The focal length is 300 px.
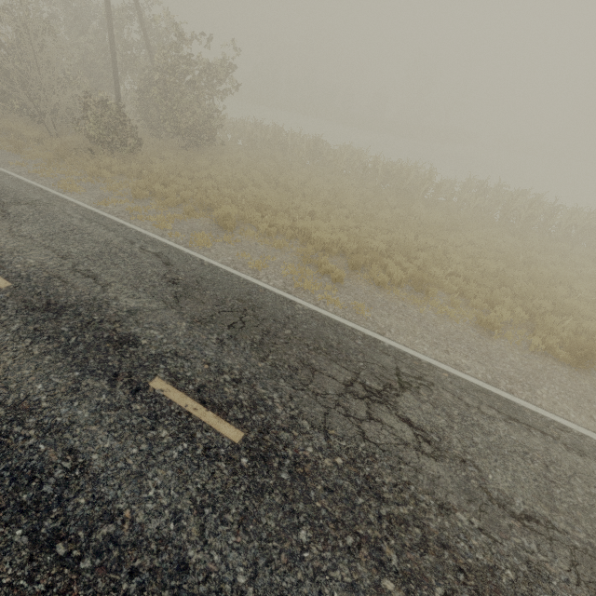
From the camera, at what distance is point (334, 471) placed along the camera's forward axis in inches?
163

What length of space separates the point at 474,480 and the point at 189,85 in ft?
64.6

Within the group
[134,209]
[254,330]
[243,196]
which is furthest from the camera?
[243,196]

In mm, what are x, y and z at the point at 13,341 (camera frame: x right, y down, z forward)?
(-4822, 734, 5051)

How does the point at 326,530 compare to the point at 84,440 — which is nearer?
the point at 326,530

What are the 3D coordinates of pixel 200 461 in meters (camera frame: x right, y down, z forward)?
(-1.30, 2.19, 3.99)

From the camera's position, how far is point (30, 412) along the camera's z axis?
4.18 meters

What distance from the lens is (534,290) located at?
32.4 ft

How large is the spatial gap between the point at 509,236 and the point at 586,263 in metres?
3.03

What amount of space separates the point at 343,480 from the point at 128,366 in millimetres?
3825

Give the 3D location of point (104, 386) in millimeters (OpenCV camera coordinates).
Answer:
(-3007, 1384, 4637)

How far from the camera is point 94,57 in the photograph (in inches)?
719

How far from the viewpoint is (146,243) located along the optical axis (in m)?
8.41

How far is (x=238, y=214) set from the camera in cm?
1172

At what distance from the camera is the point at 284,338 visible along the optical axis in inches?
242

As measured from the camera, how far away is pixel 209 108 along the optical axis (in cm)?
1630

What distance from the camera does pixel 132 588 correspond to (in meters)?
2.99

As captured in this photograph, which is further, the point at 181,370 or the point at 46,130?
the point at 46,130

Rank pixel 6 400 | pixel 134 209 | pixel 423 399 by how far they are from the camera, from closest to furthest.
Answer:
1. pixel 6 400
2. pixel 423 399
3. pixel 134 209
